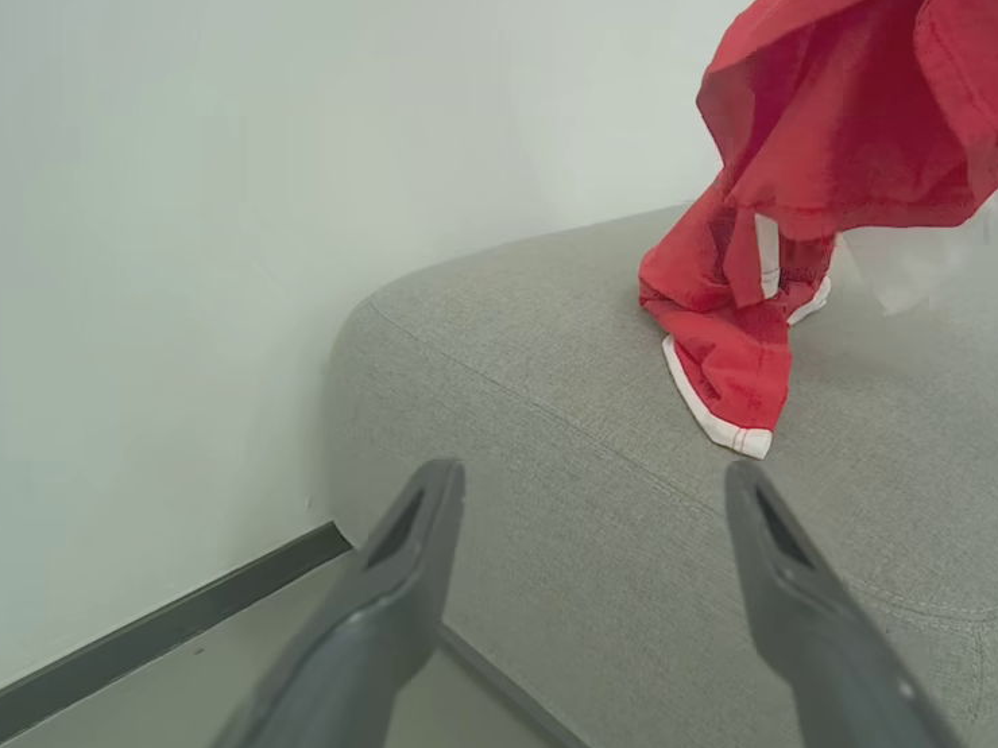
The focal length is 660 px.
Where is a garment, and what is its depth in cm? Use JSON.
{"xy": [862, 76], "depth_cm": 32.1}
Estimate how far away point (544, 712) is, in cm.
53.2
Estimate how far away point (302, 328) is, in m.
0.587
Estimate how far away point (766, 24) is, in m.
0.310
